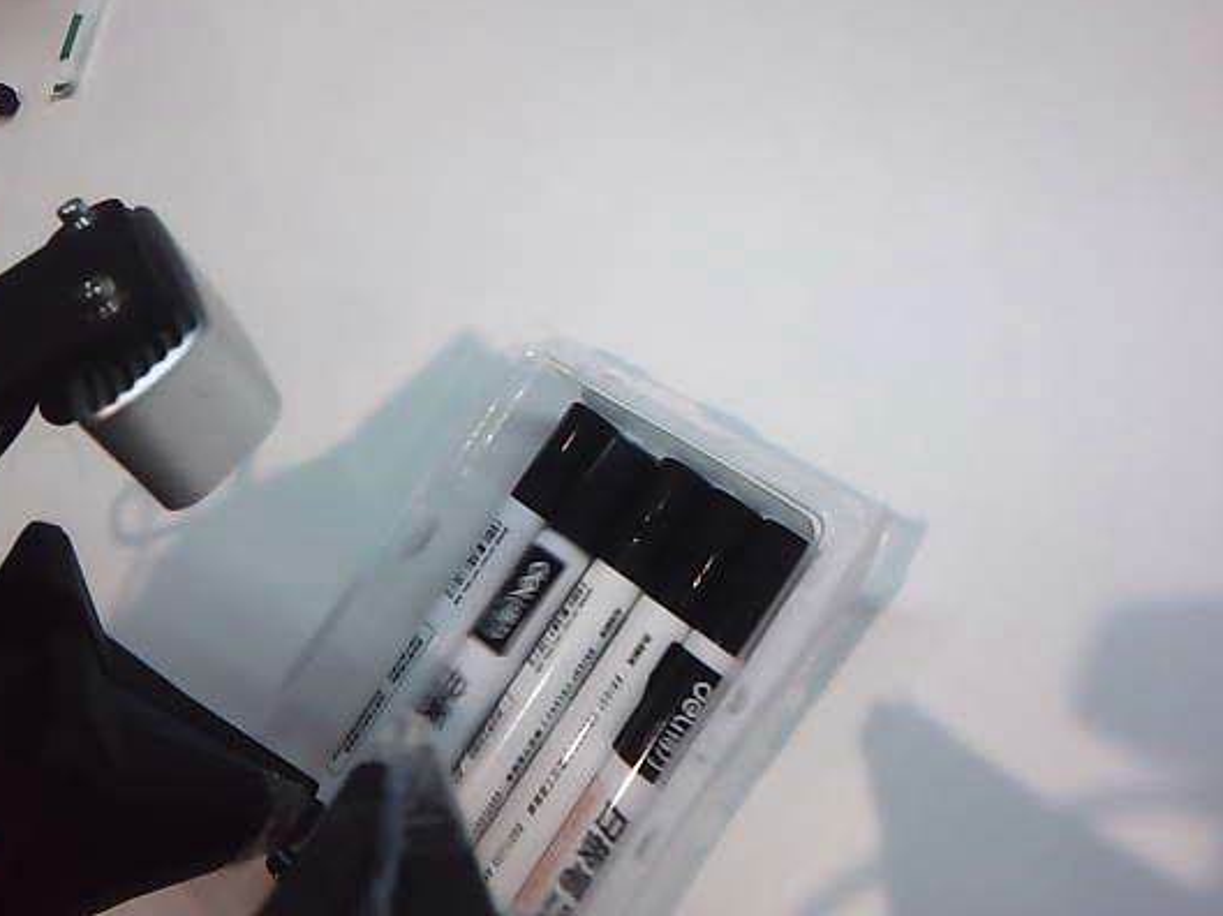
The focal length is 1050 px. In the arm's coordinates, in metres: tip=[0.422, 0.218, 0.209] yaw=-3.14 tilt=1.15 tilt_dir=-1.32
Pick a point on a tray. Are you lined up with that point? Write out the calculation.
Tray: at (856, 572)
Where the gripper would land if lowered straight down: (833, 904)
Error right in the picture ~ 0.019 m
Error up in the picture ~ 0.061 m
Picture right, in the arm's axes = (cos(yaw), sin(yaw)) = (cos(-3.14), sin(-3.14)) = (-1.000, -0.002)
Picture up, in the arm's axes = (-sin(yaw), cos(yaw)) = (0.002, -1.000)
Move = error right * picture right + error up * picture up = 0.019 * (-1.000, -0.002) + 0.061 * (0.002, -1.000) = (-0.019, -0.061) m
Goal = tip + move = (0.422, 0.218) + (-0.019, -0.061) = (0.403, 0.157) m
Length of the move = sqrt((-0.019)**2 + (-0.061)**2) = 0.064 m
Lined up (within 0.02 m)? 0.064 >= 0.02, so no
